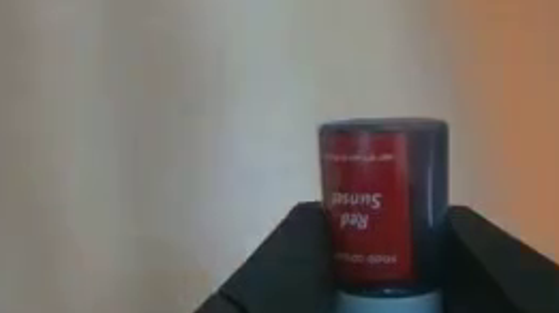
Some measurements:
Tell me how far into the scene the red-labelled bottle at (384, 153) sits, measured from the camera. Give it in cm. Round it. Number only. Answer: 9
